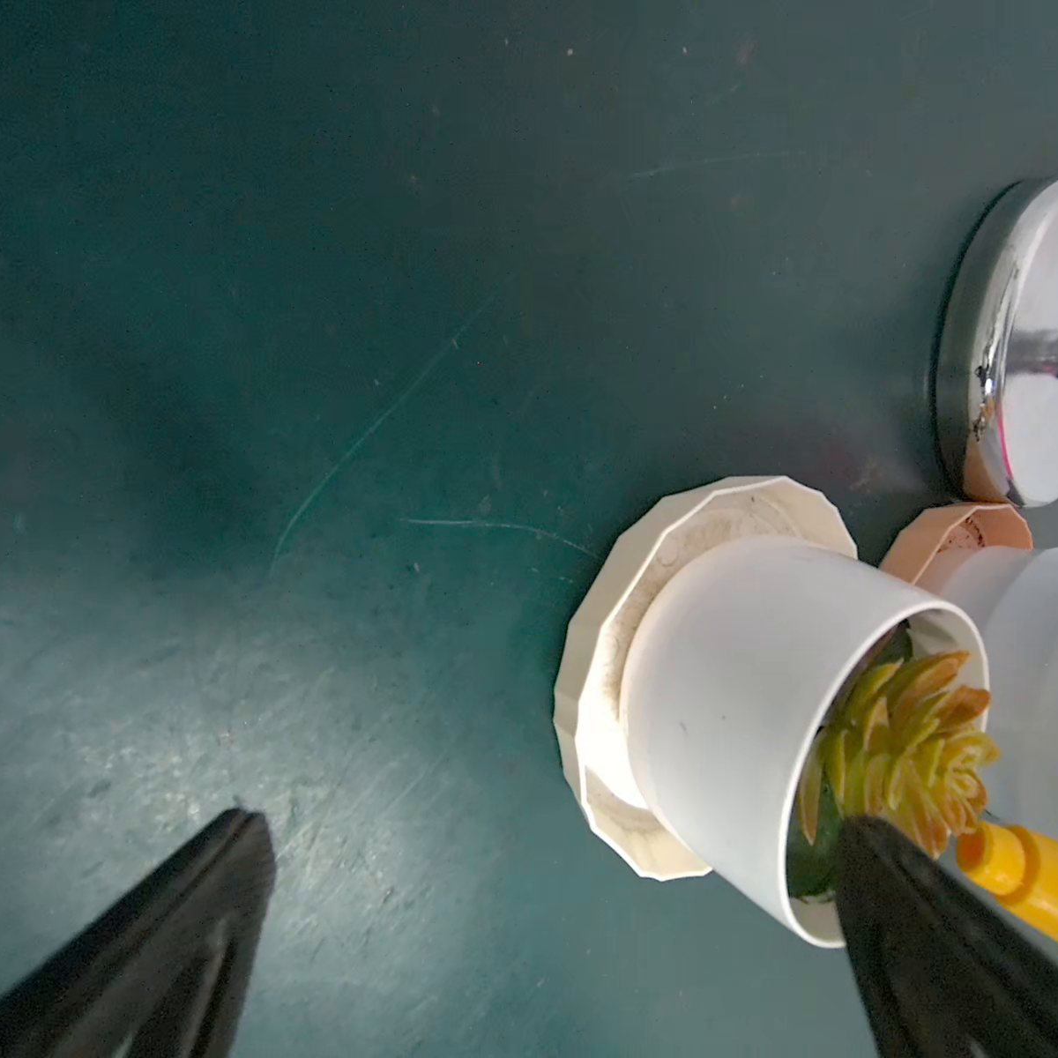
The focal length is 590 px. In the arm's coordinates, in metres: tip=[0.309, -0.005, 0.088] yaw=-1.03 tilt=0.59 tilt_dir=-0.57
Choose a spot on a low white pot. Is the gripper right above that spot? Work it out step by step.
Low white pot: pixel (765, 622)
Going straight down, the gripper lands at: (404, 653)
Gap right in the picture ≈ 0.077 m
Gap up in the picture ≈ 0.011 m
Picture right, in the arm's axes = (cos(yaw), sin(yaw)) = (cos(-1.03), sin(-1.03)) = (0.515, -0.857)
Picture up, in the arm's axes = (-sin(yaw), cos(yaw)) = (0.857, 0.515)
Move = gap right × picture right + gap up × picture up = 0.077 × (0.515, -0.857) + 0.011 × (0.857, 0.515) = (0.049, -0.060) m
Goal = tip + move = (0.309, -0.005) + (0.049, -0.060) = (0.358, -0.065) m
Length of the move = √(0.049² + (-0.060)²) = 0.077 m
Lined up (within 0.02 m)? 0.077 ≥ 0.02, so no
